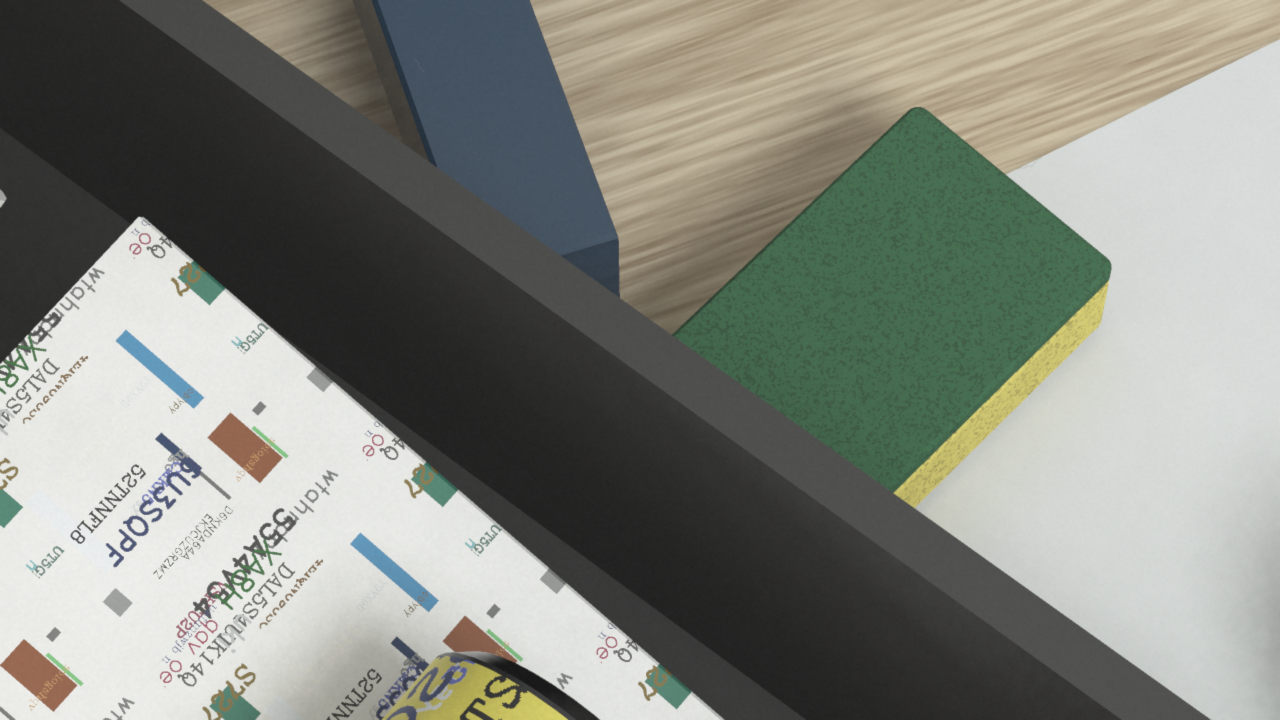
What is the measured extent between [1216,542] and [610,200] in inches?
6.26

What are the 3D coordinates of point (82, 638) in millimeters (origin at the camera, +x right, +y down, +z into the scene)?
(-109, 55, 909)

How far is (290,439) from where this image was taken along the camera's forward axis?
3.046 ft

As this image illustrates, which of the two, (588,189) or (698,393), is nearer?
(698,393)

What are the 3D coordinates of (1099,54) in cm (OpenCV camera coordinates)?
(10.7, -7.1, 107.5)

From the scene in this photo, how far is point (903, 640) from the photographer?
3.028 ft

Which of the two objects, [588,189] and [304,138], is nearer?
[304,138]

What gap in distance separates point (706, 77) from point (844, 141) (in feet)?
0.12

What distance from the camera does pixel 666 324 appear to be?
3.432ft

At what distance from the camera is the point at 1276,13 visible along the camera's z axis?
1.08m

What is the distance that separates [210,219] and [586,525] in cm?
10.6

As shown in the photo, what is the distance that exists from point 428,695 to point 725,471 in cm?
8.4

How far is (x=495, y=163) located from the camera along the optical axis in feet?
3.35

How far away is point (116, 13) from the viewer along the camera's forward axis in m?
0.95

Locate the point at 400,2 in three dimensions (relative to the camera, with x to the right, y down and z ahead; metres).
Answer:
(-0.054, -0.080, 1.037)

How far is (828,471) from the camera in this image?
89.8cm

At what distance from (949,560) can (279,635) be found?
0.14m

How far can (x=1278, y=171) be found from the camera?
106.1cm

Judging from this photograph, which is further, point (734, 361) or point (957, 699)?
point (734, 361)

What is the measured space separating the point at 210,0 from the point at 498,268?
192 mm

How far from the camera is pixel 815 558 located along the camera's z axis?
0.92 m
